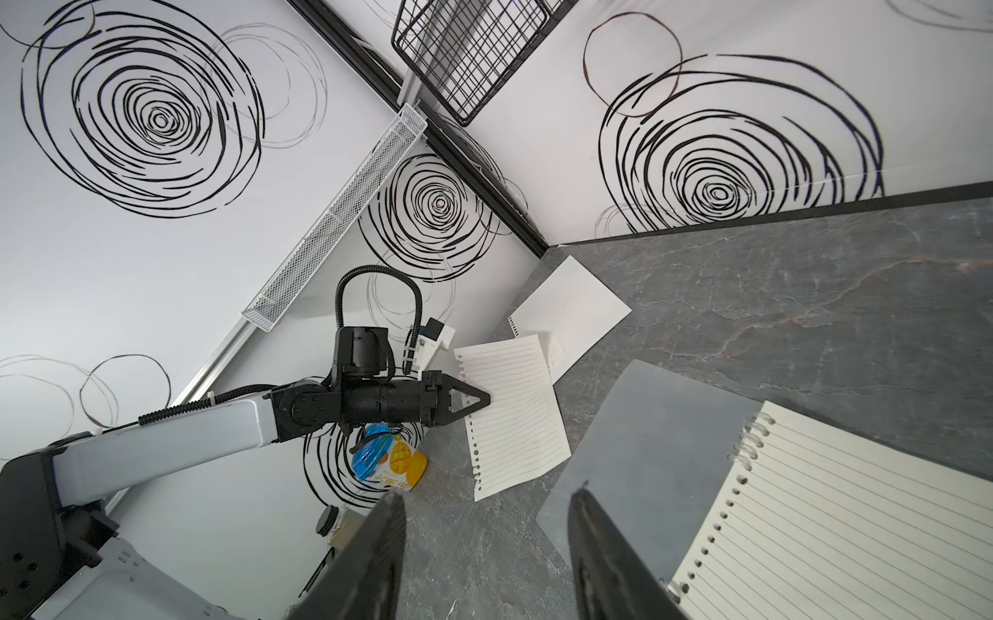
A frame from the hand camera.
The left-right offset of the torn page @ 515,430 with respect to the end effector is 1.6 in right.
Along where the gripper points, the separation between its tips and the torn page @ 515,430 is 12.4 in.
